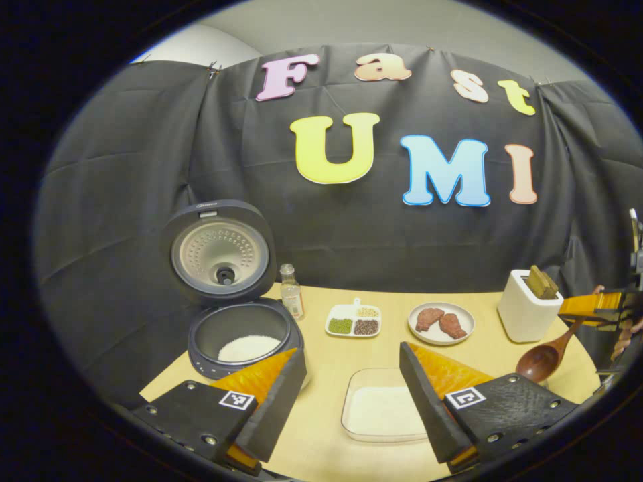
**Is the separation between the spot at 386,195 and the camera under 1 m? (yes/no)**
Yes

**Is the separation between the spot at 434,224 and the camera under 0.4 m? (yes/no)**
No

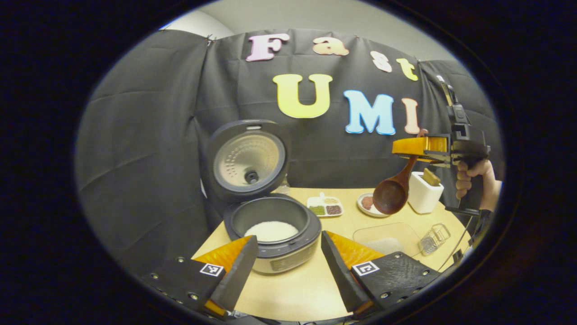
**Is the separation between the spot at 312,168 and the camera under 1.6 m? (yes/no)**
Yes

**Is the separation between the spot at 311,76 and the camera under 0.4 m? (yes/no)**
No

